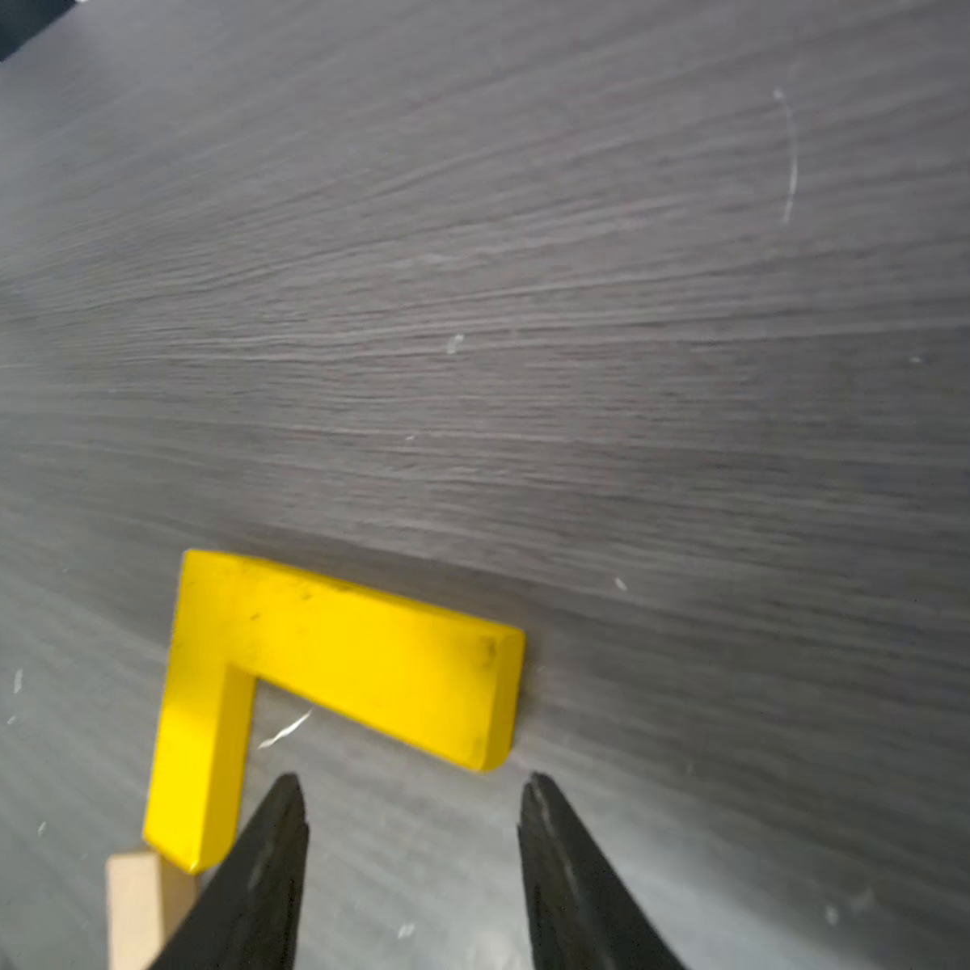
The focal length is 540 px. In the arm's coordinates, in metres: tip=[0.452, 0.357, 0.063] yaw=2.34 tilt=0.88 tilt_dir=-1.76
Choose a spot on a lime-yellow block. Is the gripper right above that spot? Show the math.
Lime-yellow block: at (415, 668)
Where the gripper would land: (508, 761)
Offset right in the picture ≈ -0.022 m
Offset up in the picture ≈ 0.018 m
Picture right, in the arm's axes = (cos(yaw), sin(yaw)) = (cos(2.34), sin(2.34)) = (-0.696, 0.718)
Picture up, in the arm's axes = (-sin(yaw), cos(yaw)) = (-0.718, -0.696)
Move = offset right × picture right + offset up × picture up = -0.022 × (-0.696, 0.718) + 0.018 × (-0.718, -0.696) = (0.002, -0.028) m
New position = tip + move = (0.452, 0.357) + (0.002, -0.028) = (0.454, 0.329) m
Distance to move = √(0.002² + (-0.028)²) = 0.028 m
Lined up (within 0.02 m)? 0.028 ≥ 0.02, so no
